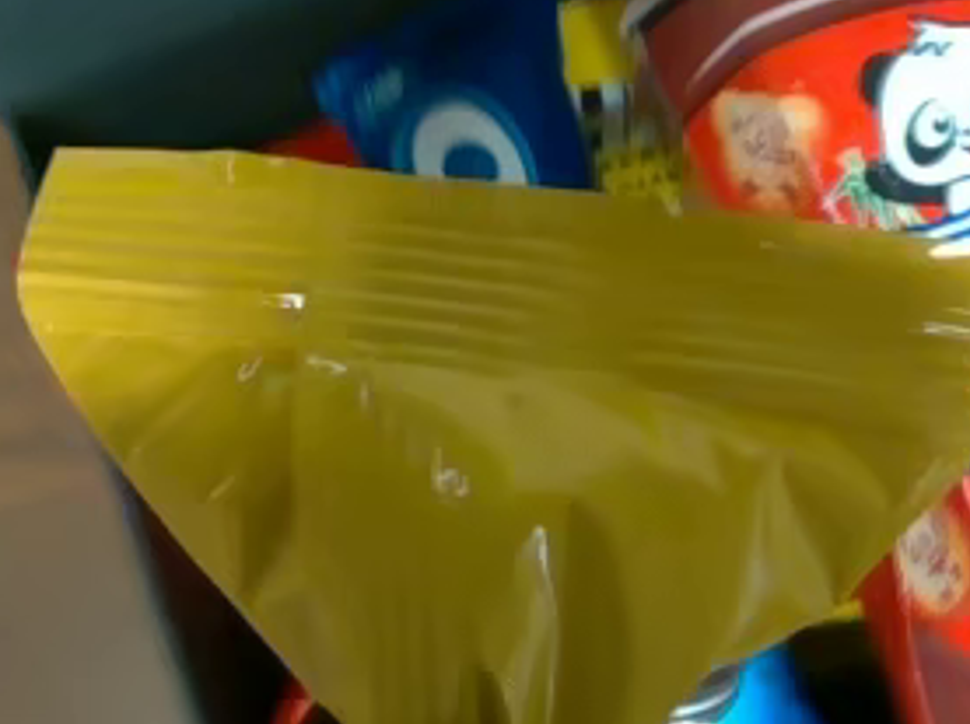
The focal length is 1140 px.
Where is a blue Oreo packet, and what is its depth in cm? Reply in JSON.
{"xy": [446, 103], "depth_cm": 22.9}
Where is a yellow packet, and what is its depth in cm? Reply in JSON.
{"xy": [523, 480], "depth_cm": 7.8}
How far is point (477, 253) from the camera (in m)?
0.083
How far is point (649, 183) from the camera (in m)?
0.239
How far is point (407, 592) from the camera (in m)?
0.076
